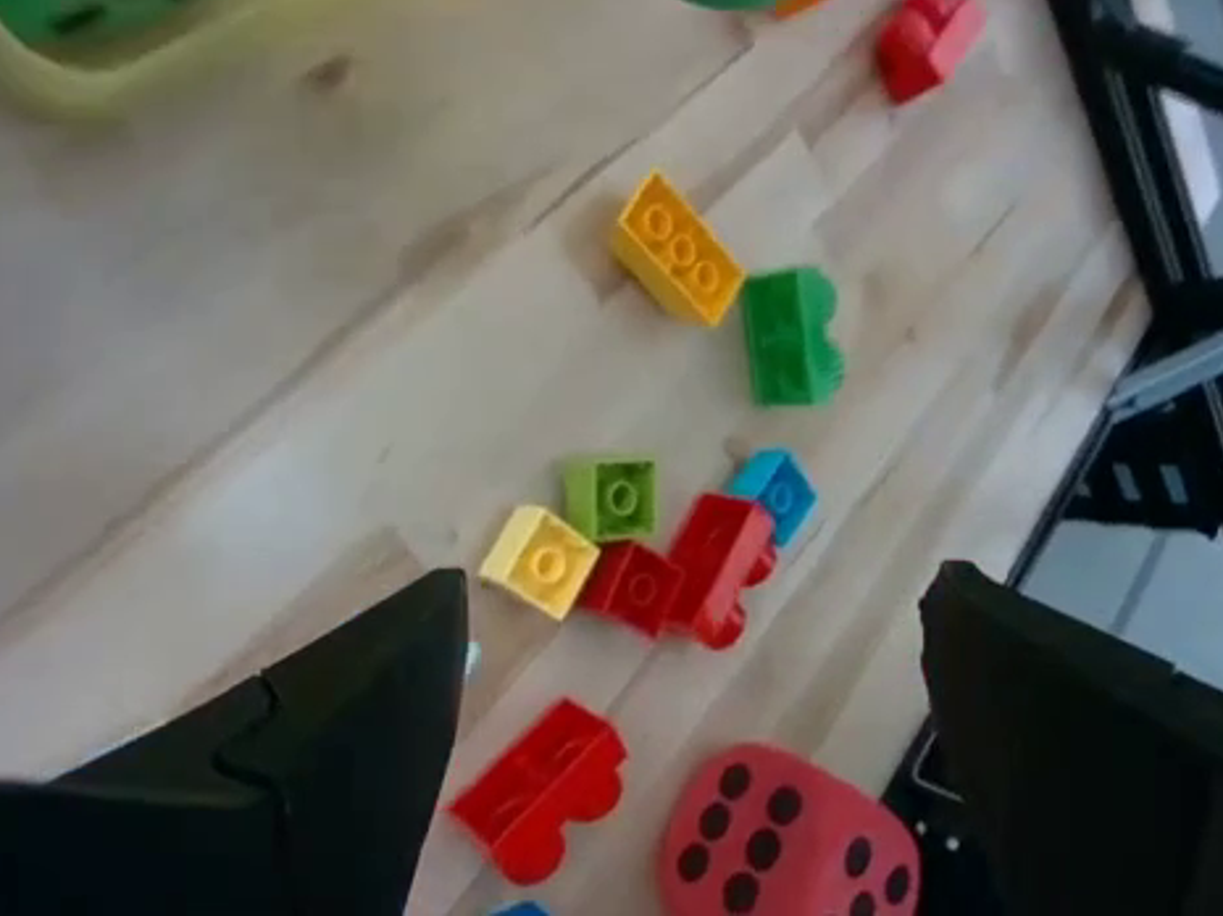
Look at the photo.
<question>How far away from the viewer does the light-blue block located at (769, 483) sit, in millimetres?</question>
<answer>394 millimetres.</answer>
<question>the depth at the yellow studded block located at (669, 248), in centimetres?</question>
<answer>34.9 centimetres.</answer>
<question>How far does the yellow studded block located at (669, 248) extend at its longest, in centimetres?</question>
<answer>6.2 centimetres.</answer>
